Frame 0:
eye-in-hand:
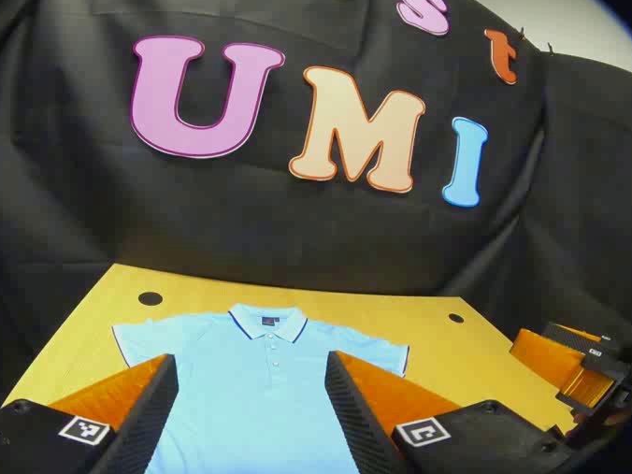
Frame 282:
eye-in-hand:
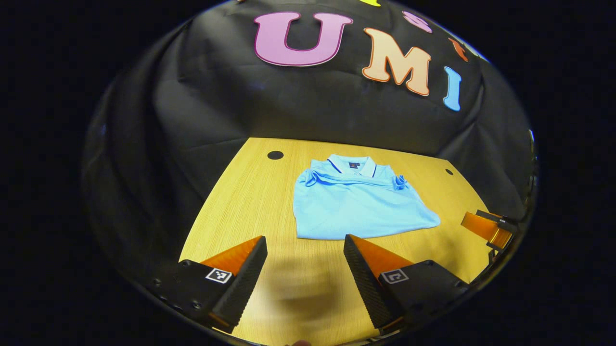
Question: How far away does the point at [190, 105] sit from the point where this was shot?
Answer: 39.4 cm

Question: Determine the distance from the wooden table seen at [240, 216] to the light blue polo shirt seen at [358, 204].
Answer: 26.2 cm

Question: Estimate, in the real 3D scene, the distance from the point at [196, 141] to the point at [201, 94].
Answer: 21.4 cm

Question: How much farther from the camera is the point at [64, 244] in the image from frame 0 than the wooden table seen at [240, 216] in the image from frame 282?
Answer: 23.5 cm

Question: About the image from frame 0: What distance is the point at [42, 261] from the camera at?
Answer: 49.3 cm

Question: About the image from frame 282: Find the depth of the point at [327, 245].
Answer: 25.6 cm

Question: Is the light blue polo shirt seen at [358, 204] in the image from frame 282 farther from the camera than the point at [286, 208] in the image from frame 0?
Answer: no

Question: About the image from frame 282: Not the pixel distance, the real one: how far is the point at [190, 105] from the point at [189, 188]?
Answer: 44.3 cm

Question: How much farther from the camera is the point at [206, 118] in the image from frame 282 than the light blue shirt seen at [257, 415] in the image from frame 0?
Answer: 10.9 cm

